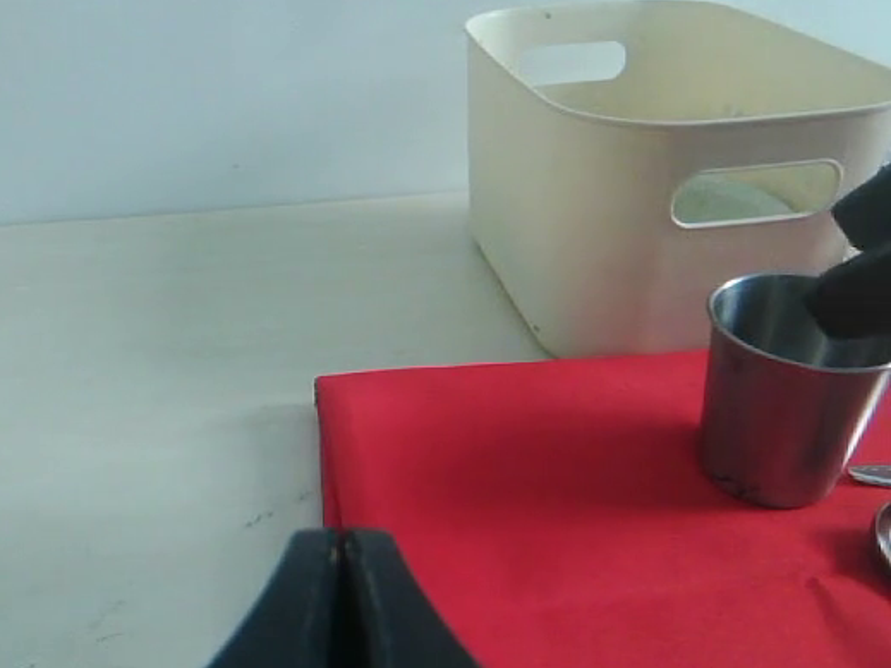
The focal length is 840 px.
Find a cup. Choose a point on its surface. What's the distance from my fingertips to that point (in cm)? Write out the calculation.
Where the fingertips would meet: pixel (350, 590), depth ≈ 12.0 cm
Cup: pixel (794, 394), depth ≈ 34.3 cm
Forward = object depth − fingertip depth = 34.3 − 12.0 = 22.3 cm
Right of the fingertips ≈ 18.2 cm
Down from the fingertips ≈ -2.0 cm
Total distance = √(forward² + right² + down²) = √(22.3² + 18.2² + (-2.0)²) = 28.9 cm
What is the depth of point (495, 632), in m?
0.32
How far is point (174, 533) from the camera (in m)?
0.39
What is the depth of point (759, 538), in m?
0.36
